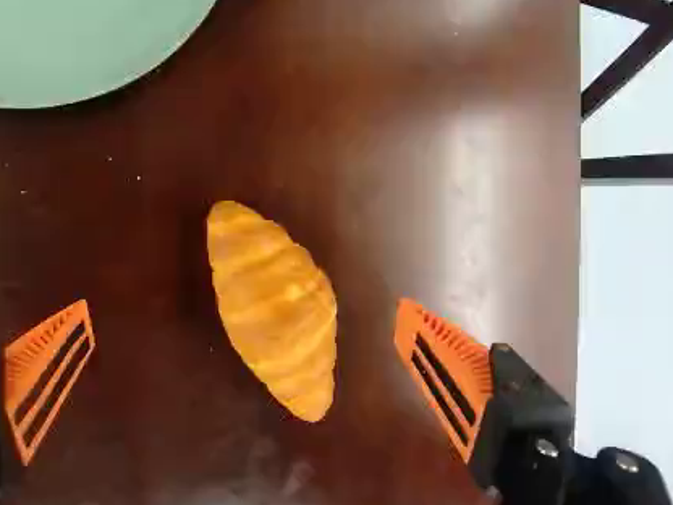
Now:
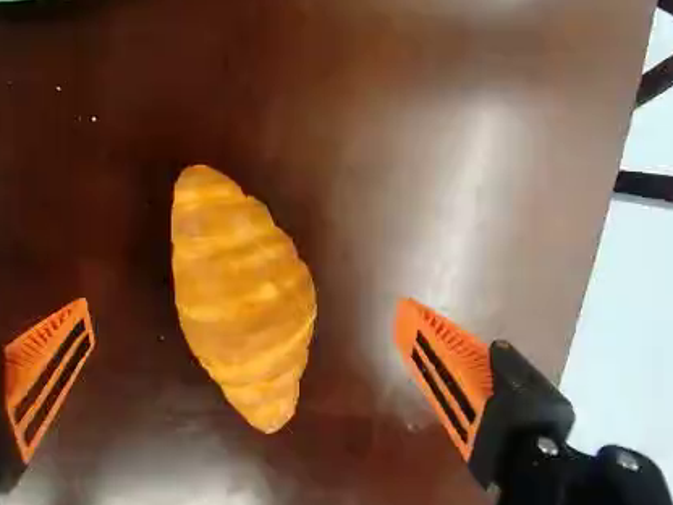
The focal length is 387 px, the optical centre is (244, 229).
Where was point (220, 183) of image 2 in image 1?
[243, 212]
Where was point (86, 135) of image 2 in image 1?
[132, 199]
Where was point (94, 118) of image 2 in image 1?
[137, 186]
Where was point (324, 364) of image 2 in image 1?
[354, 361]
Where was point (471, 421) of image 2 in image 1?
on the gripper
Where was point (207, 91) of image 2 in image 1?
[222, 145]
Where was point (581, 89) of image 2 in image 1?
[531, 95]
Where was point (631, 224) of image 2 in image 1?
[654, 210]
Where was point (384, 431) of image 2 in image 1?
[420, 419]
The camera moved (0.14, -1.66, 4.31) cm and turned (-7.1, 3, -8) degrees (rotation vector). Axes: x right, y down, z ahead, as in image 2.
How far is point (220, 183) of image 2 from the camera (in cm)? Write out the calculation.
Same point in image 1: (243, 212)
Lens distortion: small
Without the rotation = (243, 212) rotated by (7.1, -3, 8) degrees = (228, 162)
Shift in y = 162 - 183 = -21 px
Pixels from centre = 162 - 229 = -67 px
Depth = (focal length × move down - pixels from centre × move ahead) / shift = (387 × (-1.66) - (-67) × 4.31) / (-21) = (-642.42 - (-288.77)) / (-21) = -353.65 / (-21) = 16.8 cm
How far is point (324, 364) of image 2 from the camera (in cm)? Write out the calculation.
Same point in image 1: (354, 361)
Lens distortion: small
Without the rotation = (354, 361) rotated by (7.1, -3, 8) degrees = (314, 320)
Shift in y = 320 - 364 = -44 px
Pixels from centre = 320 - 229 = 91 px
Depth = (focal length × move down - pixels from centre × move ahead) / shift = (387 × (-1.66) - 91 × 4.31) / (-44) = (-642.42 - 392.21) / (-44) = -1034.63 / (-44) = 23.5 cm
